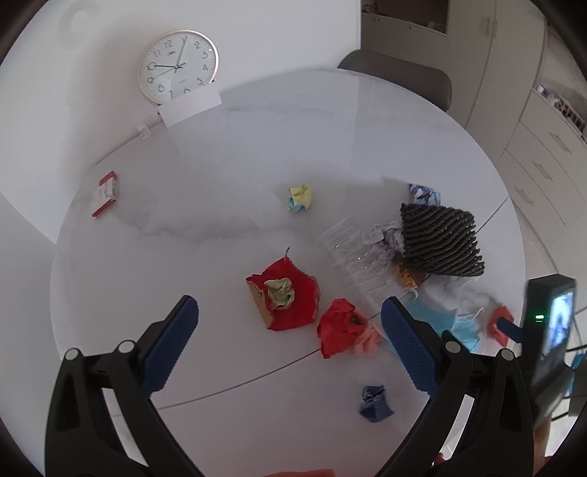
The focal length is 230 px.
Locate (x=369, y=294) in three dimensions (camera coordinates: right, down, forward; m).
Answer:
(0.107, 0.072, 0.282)

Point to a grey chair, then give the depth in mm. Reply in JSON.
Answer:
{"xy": [400, 83], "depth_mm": 621}

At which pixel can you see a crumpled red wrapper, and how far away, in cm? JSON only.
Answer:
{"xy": [339, 330], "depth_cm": 22.9}

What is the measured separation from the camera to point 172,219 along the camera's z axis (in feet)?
1.239

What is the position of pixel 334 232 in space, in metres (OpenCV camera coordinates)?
(0.066, -0.011, 0.333)

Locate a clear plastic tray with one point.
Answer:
[352,253]

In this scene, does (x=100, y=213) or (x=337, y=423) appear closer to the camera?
(x=337, y=423)

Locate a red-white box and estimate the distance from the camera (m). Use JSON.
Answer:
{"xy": [106, 193], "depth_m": 0.425}

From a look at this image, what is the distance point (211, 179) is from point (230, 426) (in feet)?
1.380

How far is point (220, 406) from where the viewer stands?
0.223m

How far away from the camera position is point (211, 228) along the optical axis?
358 mm

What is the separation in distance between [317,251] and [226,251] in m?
0.137

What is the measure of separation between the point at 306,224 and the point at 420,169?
0.269 meters

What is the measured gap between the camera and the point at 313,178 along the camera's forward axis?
0.390 meters

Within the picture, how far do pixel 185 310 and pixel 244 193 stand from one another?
31.3cm

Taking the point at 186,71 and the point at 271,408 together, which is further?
the point at 186,71

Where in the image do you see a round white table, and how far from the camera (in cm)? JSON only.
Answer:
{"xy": [228, 154], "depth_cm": 45.1}

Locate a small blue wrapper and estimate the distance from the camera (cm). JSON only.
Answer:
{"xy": [374, 402], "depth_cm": 19.3}

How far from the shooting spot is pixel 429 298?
267 mm

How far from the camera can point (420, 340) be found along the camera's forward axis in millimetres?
72

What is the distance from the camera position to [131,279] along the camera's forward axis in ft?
1.058

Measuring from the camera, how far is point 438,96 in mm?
565

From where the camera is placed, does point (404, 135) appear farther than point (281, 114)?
No
